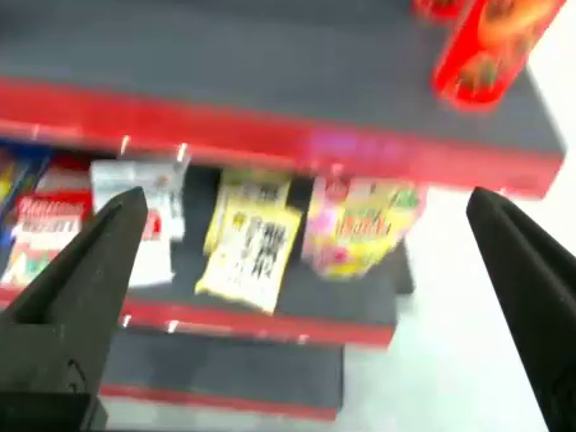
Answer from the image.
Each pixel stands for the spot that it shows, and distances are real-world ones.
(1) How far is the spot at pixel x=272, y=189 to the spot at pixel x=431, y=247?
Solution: My estimate is 0.844 meters.
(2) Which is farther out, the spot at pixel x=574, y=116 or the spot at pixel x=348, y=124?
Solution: The spot at pixel x=574, y=116 is the farther one.
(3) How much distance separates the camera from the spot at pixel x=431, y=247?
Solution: The depth is 1.455 meters.
